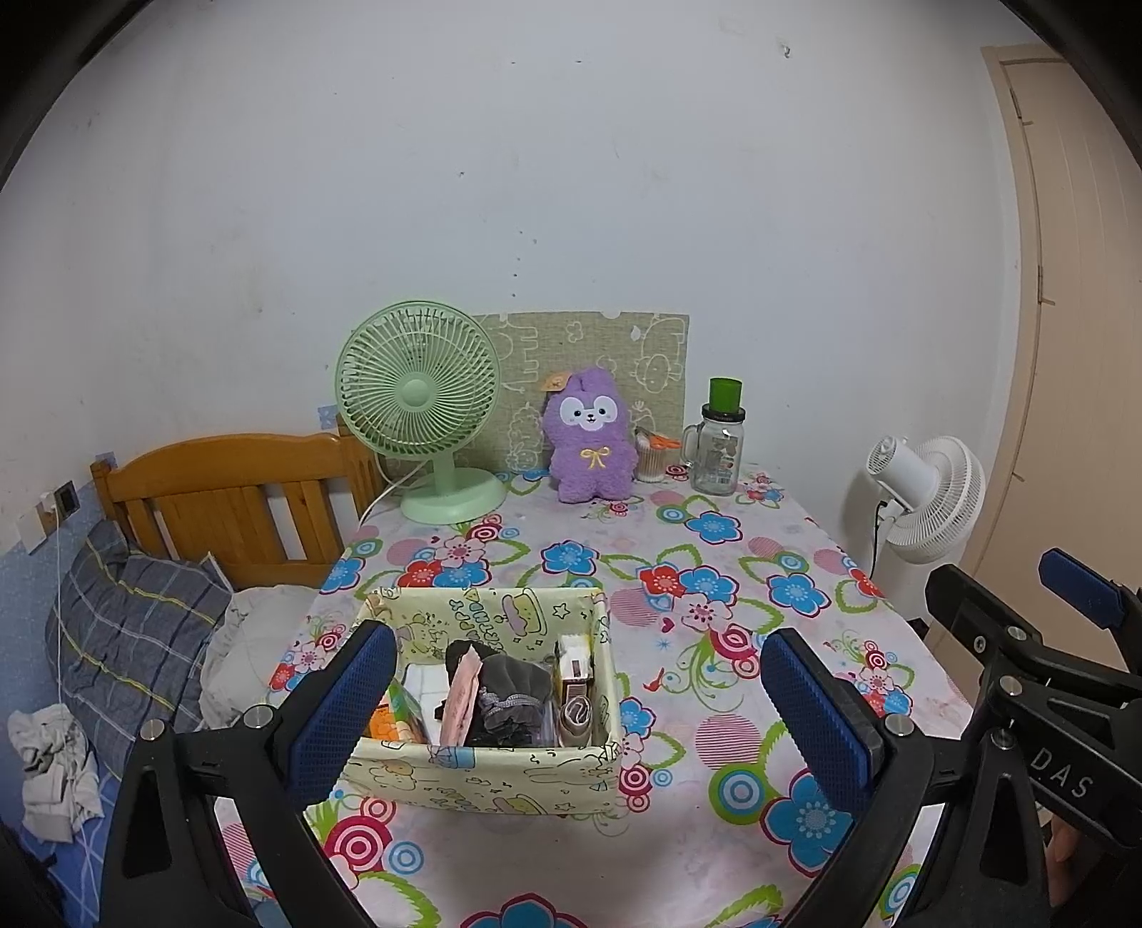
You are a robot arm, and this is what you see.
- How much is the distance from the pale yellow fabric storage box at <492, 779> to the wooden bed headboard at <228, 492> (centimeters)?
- 88.0 cm
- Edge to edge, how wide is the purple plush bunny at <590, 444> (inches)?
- Maybe 5.4 in.
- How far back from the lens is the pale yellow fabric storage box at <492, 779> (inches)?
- About 8.9 in from the camera.
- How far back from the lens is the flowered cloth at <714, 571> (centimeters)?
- 52.4 cm or so.
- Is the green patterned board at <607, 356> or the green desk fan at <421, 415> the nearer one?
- I'd say the green desk fan.
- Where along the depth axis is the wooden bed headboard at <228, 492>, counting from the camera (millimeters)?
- I'd estimate 731 mm.
